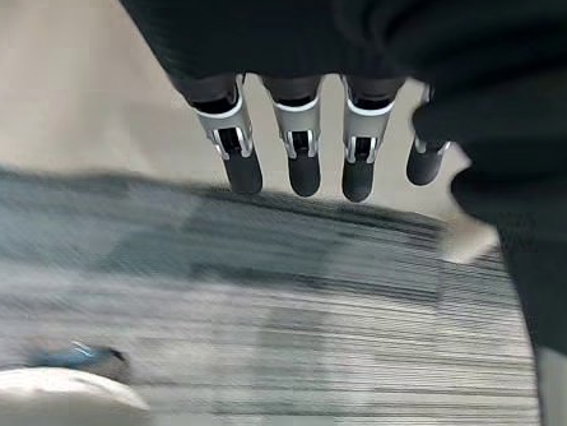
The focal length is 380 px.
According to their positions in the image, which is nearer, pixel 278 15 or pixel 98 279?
pixel 278 15

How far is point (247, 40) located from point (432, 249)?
70.7cm

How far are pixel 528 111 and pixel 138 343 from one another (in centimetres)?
56.7

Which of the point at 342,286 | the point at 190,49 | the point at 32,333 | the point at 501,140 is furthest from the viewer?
the point at 342,286

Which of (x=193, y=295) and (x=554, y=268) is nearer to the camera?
(x=554, y=268)

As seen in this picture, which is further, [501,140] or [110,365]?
[110,365]

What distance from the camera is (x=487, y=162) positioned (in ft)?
0.202

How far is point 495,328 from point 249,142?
0.752 metres

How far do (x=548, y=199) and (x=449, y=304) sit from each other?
72.4 centimetres

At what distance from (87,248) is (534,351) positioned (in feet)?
1.824

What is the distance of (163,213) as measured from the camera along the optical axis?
570mm

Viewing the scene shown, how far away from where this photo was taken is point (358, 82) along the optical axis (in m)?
0.120

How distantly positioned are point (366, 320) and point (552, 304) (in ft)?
2.019

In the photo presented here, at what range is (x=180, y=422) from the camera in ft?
1.723

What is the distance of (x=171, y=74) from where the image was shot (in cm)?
9.7

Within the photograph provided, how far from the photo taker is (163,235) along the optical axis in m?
0.565

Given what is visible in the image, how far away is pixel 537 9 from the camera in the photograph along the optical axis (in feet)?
0.149

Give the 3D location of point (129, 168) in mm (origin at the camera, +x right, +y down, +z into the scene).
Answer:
(-219, -61, 569)

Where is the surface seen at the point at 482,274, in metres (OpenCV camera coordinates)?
(0.394, 0.123, 0.737)

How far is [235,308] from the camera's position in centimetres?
58.0

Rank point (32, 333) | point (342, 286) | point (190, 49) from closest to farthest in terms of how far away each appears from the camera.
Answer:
point (190, 49), point (32, 333), point (342, 286)

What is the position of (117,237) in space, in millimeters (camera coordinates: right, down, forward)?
(-228, 36, 544)

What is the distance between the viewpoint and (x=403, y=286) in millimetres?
680
